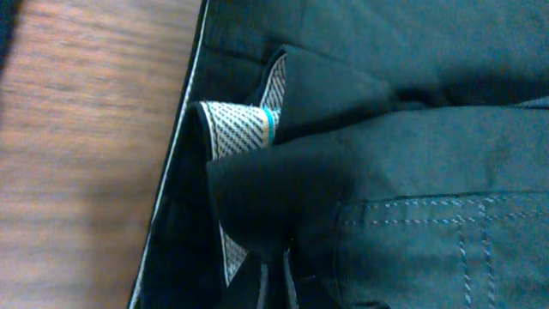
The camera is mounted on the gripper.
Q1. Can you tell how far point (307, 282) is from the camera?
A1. roughly 0.065 meters

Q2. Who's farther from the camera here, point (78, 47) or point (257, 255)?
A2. point (78, 47)

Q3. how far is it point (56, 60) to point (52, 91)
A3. roughly 0.012 meters

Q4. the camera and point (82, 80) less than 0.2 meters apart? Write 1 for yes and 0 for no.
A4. 1

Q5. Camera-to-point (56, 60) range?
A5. roughly 0.099 meters

